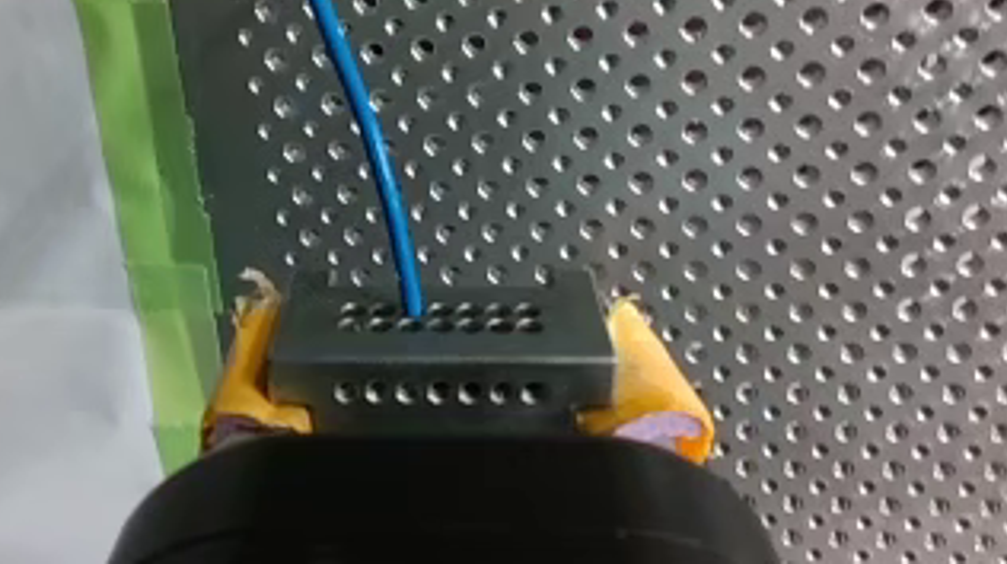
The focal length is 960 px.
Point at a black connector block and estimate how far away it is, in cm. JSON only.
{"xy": [444, 358], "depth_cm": 11.3}
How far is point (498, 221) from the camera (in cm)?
39.5
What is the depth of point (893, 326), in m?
0.383
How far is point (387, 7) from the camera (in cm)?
36.3
